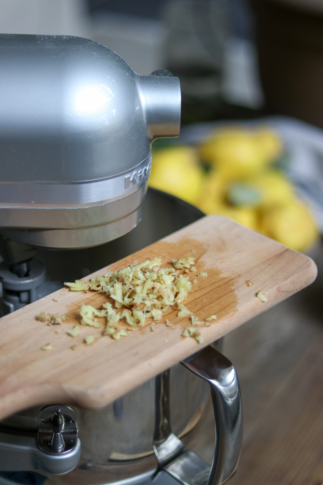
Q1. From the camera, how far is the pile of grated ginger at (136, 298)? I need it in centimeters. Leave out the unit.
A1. 51.6

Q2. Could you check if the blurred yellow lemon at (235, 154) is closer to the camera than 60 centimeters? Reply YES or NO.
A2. NO

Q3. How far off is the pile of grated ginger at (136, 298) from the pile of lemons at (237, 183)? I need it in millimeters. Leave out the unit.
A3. 369

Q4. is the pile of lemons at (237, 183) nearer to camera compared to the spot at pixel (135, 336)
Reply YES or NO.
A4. NO

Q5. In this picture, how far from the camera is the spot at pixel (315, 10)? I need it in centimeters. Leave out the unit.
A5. 91.2

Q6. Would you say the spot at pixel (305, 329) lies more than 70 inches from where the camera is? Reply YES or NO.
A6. NO

